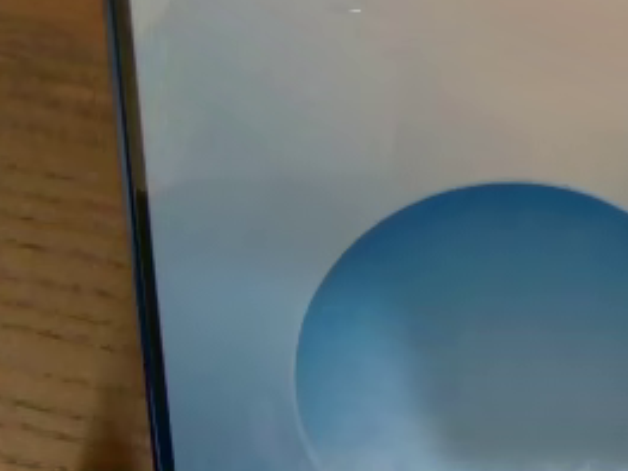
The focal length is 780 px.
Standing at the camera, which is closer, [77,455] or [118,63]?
[118,63]

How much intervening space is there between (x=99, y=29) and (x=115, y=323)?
0.03 meters

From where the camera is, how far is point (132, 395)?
0.309 ft

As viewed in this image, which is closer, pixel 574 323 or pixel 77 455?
pixel 574 323

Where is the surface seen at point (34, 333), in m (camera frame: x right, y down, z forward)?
(-0.030, 0.011, 0.094)

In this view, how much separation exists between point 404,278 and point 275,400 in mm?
19

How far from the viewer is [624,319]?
2.77 inches

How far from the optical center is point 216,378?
3.21 inches

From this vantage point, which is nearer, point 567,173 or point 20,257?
point 567,173

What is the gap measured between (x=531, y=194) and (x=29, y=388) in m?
0.06

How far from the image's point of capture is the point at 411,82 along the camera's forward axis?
0.07 metres

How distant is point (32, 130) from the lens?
86mm

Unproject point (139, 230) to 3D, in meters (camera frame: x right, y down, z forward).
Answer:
(-0.016, 0.000, 0.079)

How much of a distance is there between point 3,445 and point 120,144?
0.04 metres

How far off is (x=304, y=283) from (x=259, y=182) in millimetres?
10

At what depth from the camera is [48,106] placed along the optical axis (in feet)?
0.28

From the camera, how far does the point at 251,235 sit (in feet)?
0.25

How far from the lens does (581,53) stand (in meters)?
0.06

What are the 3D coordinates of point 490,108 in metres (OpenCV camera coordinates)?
(0.016, -0.011, 0.067)

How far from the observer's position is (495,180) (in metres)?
0.07
